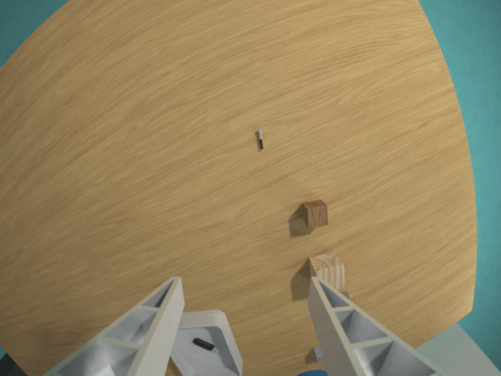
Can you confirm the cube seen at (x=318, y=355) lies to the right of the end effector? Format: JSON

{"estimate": true}

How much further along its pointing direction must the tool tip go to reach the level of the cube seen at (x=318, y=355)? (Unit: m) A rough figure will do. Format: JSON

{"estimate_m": 0.23}

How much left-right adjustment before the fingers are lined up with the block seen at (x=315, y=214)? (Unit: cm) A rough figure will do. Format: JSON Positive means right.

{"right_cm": 9}

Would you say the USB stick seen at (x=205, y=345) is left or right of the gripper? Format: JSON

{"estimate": "left"}

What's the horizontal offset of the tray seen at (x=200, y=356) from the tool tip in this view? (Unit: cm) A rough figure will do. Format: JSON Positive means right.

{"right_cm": -9}

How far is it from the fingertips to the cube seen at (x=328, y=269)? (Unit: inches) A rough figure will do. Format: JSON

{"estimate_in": 10}

